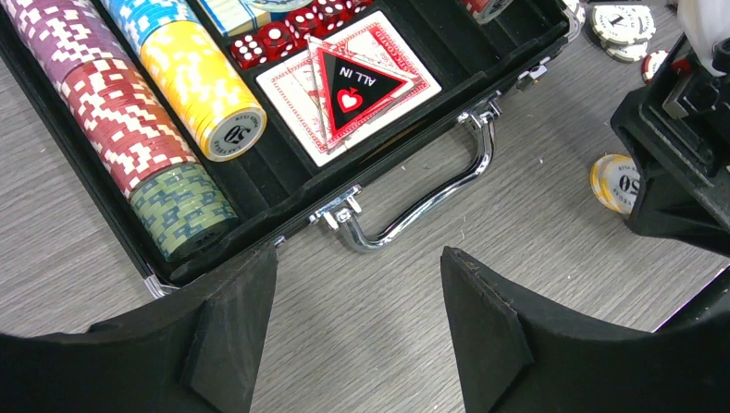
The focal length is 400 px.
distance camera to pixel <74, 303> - 8.3 in
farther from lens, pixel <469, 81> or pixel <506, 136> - pixel <506, 136>
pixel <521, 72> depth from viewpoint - 9.5 in
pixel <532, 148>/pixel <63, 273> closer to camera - pixel <63, 273>
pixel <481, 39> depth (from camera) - 10.1 in
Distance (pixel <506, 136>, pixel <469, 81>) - 2.4 in
